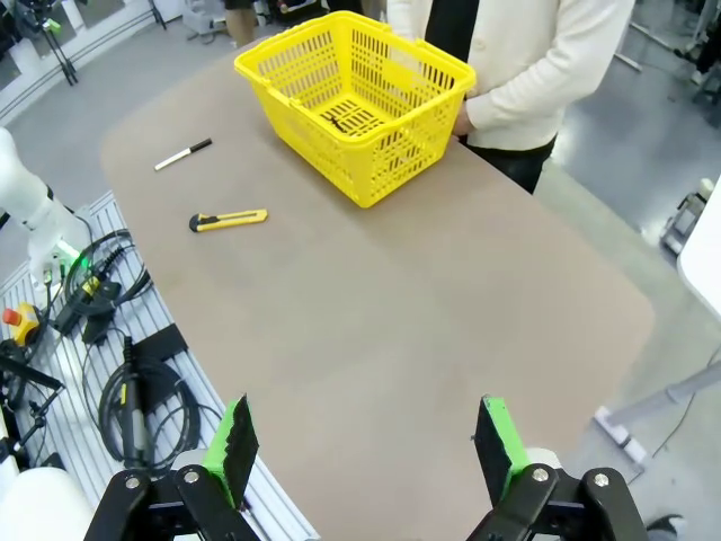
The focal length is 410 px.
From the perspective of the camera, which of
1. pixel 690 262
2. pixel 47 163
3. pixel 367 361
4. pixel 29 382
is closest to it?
pixel 367 361

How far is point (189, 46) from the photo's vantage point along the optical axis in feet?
9.10

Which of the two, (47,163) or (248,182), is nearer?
(248,182)

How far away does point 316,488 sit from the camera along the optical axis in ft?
1.55

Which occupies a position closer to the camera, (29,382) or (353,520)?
(353,520)

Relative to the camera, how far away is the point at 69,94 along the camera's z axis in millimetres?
2770

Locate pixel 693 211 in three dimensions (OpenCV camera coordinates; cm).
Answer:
(168.4, -35.3, 156.4)

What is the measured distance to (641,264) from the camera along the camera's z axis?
62.10 inches

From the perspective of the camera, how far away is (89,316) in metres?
0.76

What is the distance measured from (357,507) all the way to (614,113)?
2.62 meters

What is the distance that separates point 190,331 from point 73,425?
0.41m

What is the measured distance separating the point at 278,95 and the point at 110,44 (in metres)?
4.05

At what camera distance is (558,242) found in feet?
2.00

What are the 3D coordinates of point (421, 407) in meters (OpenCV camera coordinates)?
(0.079, 0.164, 0.512)

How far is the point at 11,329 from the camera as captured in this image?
2.328 feet

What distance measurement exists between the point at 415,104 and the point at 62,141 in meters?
3.00

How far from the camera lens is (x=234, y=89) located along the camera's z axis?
889mm

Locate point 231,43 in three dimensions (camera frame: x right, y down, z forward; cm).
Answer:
(-100.2, -184.1, 269.7)

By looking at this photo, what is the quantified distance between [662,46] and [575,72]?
3596 millimetres

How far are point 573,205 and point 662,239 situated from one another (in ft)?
1.67

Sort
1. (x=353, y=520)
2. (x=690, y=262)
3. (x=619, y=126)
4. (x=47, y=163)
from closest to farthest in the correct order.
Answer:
(x=353, y=520) → (x=690, y=262) → (x=619, y=126) → (x=47, y=163)

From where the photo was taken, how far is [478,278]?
59.4 cm

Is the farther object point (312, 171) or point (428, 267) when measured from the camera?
point (312, 171)
